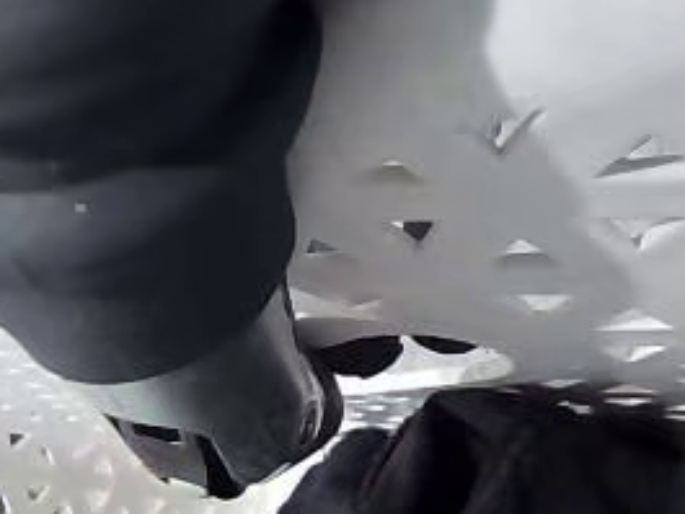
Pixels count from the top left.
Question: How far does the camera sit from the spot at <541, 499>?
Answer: ~107mm

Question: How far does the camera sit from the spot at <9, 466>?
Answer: ~203mm

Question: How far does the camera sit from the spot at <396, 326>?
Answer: ~110mm

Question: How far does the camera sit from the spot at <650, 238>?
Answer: ~82mm

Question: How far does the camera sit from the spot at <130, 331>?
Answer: ~68mm

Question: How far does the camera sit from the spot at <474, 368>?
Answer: ~123mm

